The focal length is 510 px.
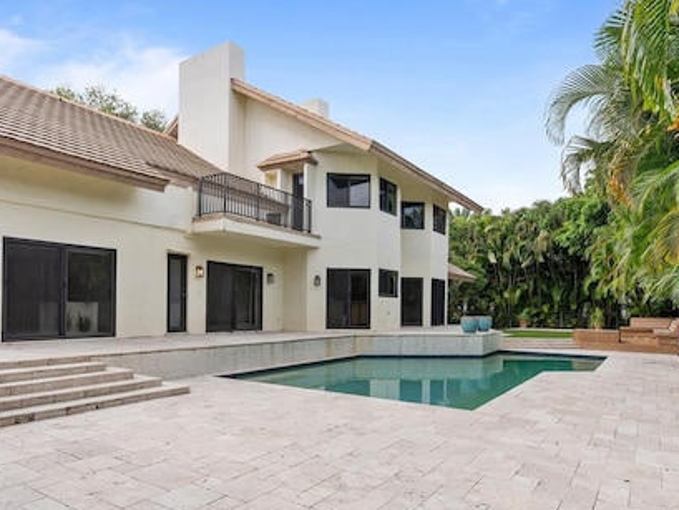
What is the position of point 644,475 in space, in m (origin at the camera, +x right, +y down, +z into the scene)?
(2.84, 2.08, 4.92)

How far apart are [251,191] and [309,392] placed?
8624mm

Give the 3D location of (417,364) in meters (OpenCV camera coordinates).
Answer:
(2.38, 3.43, 15.95)

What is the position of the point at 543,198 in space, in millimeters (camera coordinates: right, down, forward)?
(11112, -3020, 29439)

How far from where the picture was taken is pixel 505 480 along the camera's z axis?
15.0ft

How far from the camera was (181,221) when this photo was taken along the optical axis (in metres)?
14.1

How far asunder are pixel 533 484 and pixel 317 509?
2.00 m

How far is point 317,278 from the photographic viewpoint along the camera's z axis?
17.6 m

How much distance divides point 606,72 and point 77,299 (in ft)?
38.9

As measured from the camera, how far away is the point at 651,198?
775 centimetres

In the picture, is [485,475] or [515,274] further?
[515,274]

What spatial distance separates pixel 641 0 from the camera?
457 cm

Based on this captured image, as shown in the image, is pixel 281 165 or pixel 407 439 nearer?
pixel 407 439

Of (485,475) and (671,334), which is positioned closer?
(485,475)

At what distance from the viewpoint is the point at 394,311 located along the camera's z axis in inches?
755

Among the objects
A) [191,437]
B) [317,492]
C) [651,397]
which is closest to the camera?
[317,492]

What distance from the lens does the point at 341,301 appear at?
17.9m

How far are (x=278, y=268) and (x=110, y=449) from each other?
12.8 metres

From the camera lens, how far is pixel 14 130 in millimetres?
10028

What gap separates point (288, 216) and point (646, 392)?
11.0 meters

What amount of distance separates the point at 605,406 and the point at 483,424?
271 centimetres

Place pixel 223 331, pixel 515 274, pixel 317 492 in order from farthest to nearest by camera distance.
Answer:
1. pixel 515 274
2. pixel 223 331
3. pixel 317 492

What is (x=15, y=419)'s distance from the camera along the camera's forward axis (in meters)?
6.06
